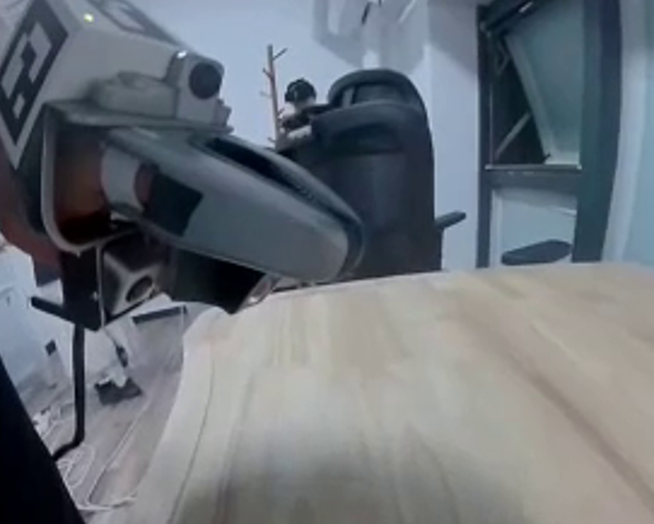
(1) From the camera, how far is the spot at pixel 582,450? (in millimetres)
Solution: It's roughly 167 millimetres from the lens.
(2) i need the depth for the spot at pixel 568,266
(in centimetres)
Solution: Estimated at 57.8 centimetres.
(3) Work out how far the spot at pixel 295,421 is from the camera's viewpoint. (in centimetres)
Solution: It's 25.2 centimetres away.
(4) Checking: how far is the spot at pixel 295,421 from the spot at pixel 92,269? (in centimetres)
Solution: Around 16.5 centimetres.
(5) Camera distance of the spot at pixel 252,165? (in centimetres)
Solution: 19.2 centimetres, roughly.
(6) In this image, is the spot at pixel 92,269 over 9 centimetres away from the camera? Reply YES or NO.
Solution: YES
